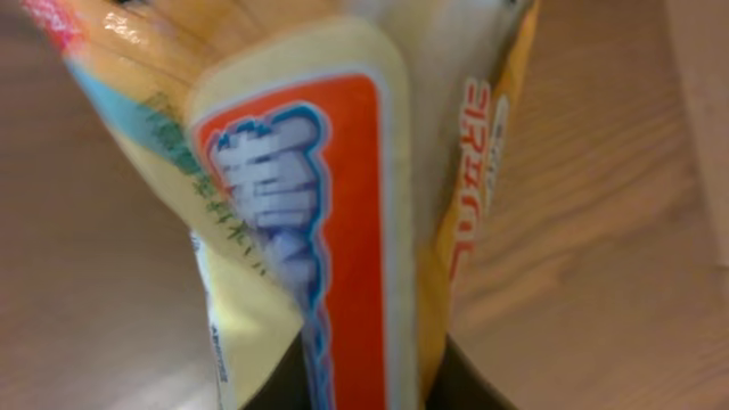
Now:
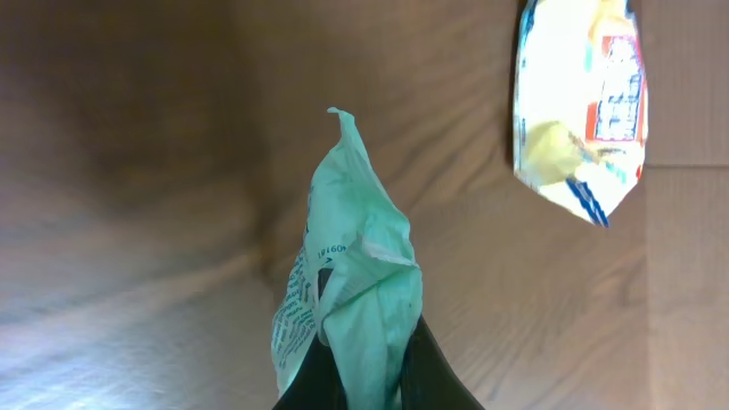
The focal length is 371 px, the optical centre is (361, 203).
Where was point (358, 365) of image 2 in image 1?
moved
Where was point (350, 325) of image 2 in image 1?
moved
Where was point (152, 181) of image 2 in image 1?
out of view
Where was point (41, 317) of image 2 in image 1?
out of view
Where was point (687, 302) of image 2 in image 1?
out of view
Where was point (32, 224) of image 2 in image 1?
out of view
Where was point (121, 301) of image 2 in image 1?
out of view
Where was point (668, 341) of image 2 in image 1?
out of view
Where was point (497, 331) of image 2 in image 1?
out of view
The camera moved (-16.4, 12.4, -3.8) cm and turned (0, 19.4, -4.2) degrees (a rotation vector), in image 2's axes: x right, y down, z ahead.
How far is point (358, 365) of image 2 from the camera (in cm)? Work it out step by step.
Match in image 1: it moved, so can't triangulate
Estimated depth ≈ 6.7 cm
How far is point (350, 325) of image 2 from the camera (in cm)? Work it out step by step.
Match in image 1: it moved, so can't triangulate
Estimated depth ≈ 6.8 cm
